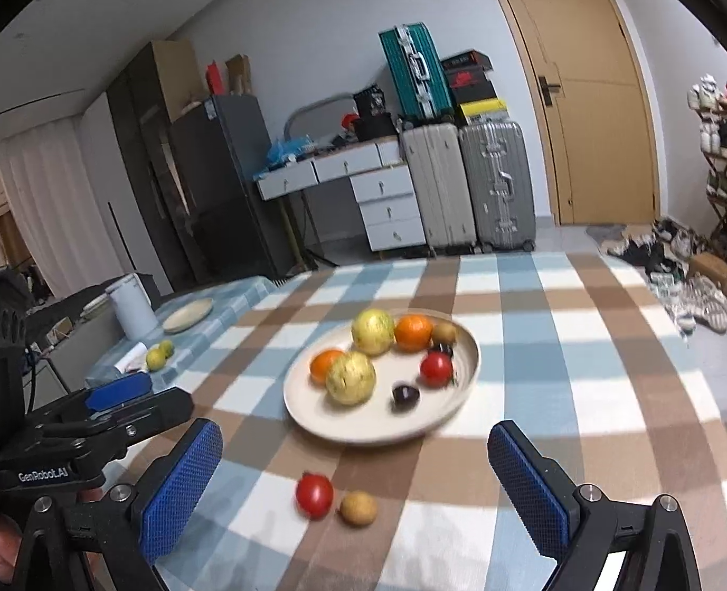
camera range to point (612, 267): 41.8 centimetres
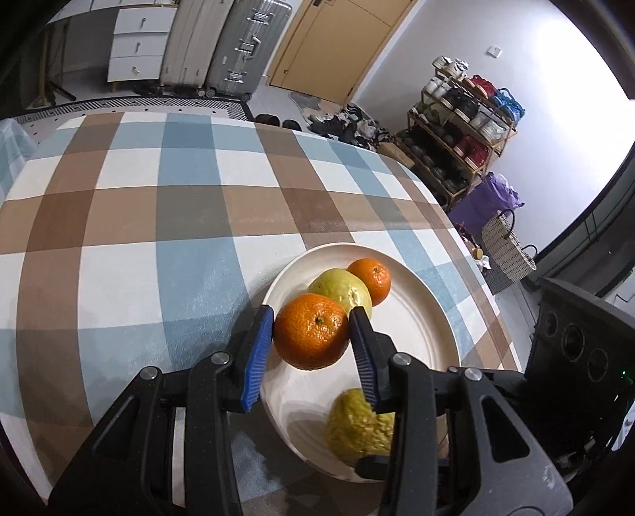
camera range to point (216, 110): 139.5 centimetres
